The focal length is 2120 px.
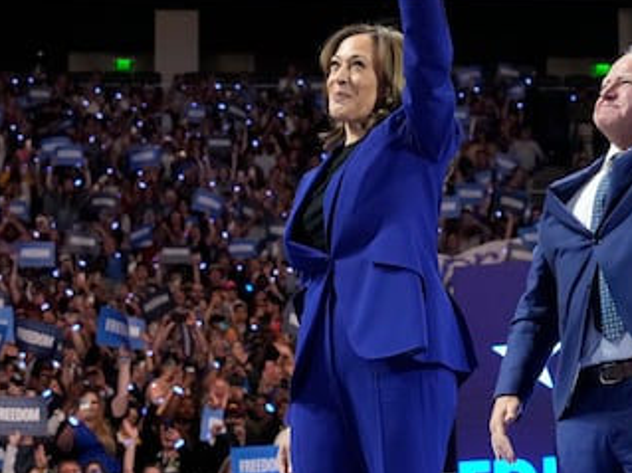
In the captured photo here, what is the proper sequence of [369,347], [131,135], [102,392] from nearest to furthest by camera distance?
[369,347] < [102,392] < [131,135]

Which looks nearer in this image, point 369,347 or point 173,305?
point 369,347

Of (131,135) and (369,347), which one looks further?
(131,135)

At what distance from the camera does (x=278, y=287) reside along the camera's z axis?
612 inches

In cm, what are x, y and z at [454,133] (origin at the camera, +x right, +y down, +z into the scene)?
(28, -21, 426)

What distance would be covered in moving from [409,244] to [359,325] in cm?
21

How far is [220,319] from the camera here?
14550mm

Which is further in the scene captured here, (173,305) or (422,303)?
(173,305)

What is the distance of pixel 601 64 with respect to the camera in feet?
77.0

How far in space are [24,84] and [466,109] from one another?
415 cm

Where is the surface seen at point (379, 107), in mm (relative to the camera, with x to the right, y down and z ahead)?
(131, -267, 4388)

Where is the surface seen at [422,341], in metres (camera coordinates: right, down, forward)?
(0.20, 0.20, 4.04)

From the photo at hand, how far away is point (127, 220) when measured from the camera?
56.3 feet

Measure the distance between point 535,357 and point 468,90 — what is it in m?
15.5

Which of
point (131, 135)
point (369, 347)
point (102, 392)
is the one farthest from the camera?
point (131, 135)

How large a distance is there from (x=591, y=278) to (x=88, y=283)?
36.8 feet

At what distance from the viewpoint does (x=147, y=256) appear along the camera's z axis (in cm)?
1652

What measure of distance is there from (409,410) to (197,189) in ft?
44.1

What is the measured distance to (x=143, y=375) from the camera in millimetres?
13596

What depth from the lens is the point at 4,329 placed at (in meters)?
13.8

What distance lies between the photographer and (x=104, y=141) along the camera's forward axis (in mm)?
18438

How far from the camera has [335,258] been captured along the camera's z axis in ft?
13.9

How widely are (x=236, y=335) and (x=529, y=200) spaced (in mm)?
4086
